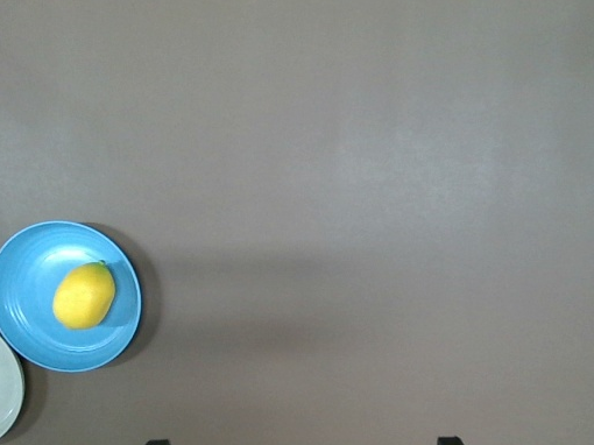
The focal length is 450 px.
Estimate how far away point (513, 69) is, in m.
0.558
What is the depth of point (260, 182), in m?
0.586
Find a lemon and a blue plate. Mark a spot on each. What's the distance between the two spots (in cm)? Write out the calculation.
Lemon: at (83, 296), depth: about 54.2 cm
Blue plate: at (30, 262), depth: about 59.5 cm
Offset across the image: about 11.0 cm
Depth offset = 59.5 - 54.2 = 5.3 cm
Total distance = sqrt(offset across the image^2 + depth offset^2) = sqrt(11.0^2 + 5.3^2) = 12.2 cm
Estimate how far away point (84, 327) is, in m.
0.563
